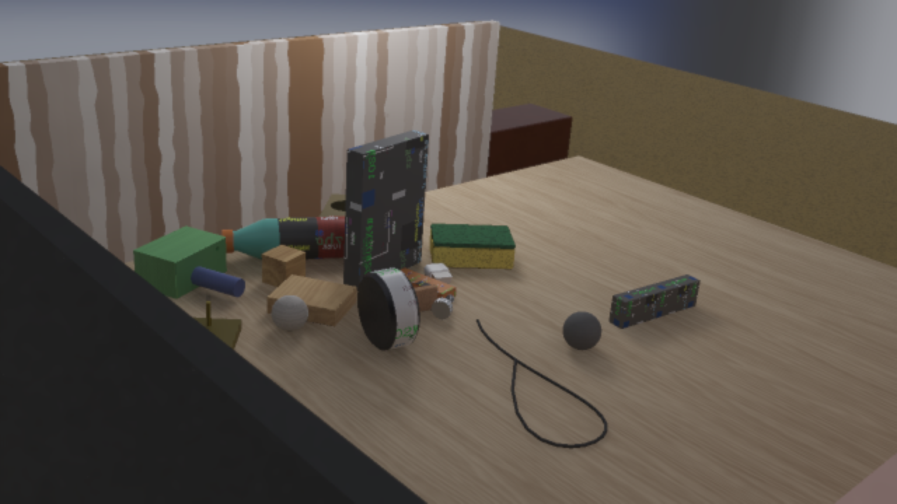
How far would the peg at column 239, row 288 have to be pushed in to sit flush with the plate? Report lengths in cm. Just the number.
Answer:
6.1
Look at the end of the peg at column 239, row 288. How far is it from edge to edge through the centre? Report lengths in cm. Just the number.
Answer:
2.2
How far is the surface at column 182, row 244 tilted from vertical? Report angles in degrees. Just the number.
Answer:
90
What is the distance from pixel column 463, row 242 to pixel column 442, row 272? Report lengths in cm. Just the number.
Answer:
5.5
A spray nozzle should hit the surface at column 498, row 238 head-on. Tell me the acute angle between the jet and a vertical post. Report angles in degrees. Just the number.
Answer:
2
